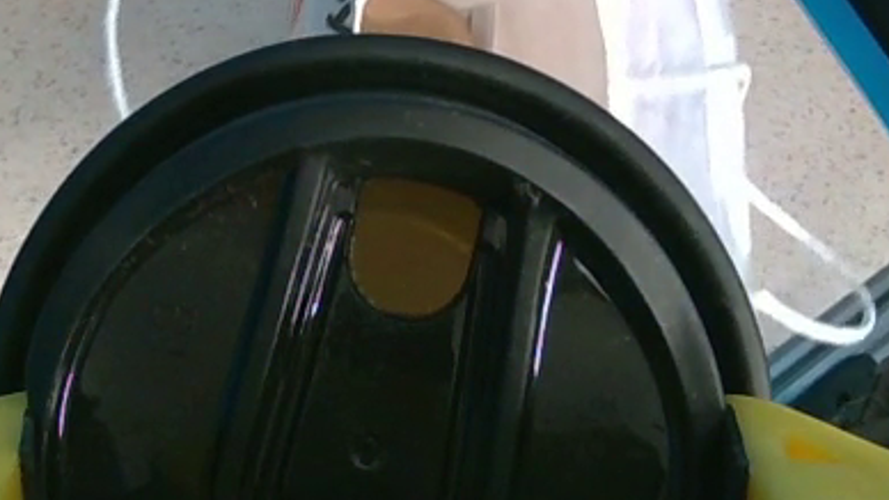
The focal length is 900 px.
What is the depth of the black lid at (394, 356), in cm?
9.0
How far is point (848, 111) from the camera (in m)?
0.70
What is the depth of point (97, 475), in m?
0.08
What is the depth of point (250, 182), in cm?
9.0
